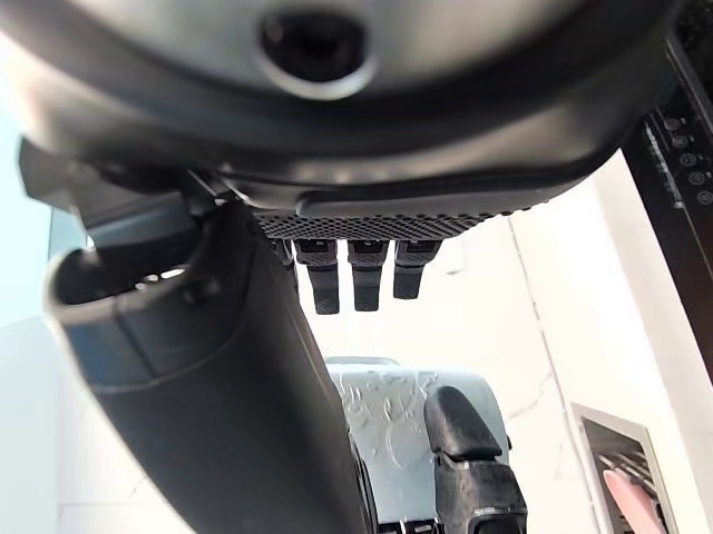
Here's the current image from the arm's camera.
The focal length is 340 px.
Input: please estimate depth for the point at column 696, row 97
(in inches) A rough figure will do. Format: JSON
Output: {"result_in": 14}
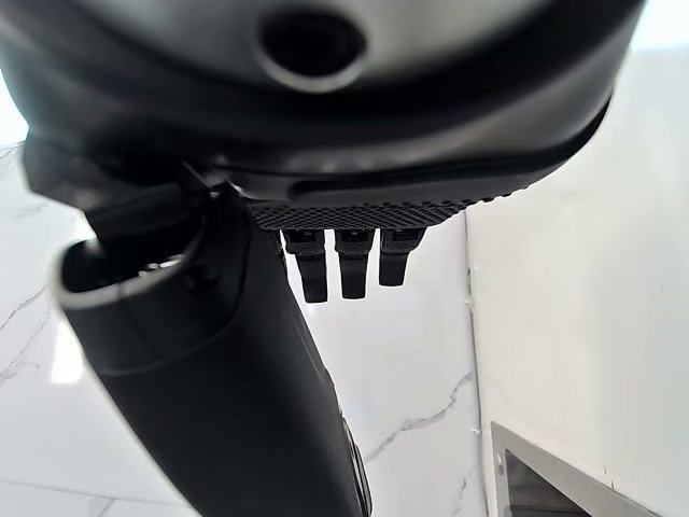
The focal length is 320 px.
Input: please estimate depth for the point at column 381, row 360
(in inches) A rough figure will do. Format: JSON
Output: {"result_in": 19}
